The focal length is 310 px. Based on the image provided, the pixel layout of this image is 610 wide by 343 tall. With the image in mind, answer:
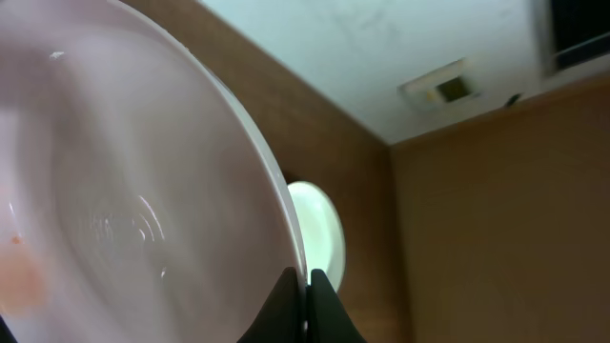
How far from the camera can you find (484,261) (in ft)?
2.201

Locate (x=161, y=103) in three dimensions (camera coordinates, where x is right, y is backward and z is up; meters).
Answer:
(-0.058, -0.127, 0.028)

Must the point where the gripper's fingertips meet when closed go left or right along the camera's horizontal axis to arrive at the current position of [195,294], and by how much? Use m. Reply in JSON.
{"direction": "left", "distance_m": 0.047}

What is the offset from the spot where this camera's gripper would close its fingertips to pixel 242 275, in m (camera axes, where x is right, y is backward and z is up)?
(-0.024, -0.033, -0.009)

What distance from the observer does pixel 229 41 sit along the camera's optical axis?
1.581ft

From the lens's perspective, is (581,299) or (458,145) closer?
(581,299)

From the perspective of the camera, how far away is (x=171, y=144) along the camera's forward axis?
131 mm

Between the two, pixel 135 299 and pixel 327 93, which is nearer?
pixel 135 299

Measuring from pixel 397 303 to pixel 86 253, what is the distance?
670mm

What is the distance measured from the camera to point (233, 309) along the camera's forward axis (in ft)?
0.423

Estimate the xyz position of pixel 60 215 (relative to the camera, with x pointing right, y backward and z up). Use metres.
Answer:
(-0.115, -0.146, -0.022)

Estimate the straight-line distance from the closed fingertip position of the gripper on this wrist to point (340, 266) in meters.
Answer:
0.445

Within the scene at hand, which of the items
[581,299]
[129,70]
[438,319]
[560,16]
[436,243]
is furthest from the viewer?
[436,243]

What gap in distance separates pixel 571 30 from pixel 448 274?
529 mm

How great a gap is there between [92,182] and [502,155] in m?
0.803

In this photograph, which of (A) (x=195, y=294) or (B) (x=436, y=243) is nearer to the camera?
(A) (x=195, y=294)

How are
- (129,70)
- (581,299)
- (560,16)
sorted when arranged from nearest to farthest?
(129,70)
(560,16)
(581,299)

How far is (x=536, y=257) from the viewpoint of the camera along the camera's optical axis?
62.2 centimetres

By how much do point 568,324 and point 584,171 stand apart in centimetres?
29.8

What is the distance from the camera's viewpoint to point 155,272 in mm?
141

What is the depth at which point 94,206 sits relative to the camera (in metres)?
0.143

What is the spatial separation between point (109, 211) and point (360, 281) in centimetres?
52.8

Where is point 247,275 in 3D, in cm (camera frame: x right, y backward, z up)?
(-2.3, -12.7, -4.3)

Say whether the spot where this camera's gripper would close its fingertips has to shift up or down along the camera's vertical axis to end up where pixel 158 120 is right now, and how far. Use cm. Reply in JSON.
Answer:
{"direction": "up", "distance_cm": 5.6}

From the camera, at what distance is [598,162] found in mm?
609

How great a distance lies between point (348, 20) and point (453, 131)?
1.510 feet

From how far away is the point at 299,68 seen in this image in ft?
1.940
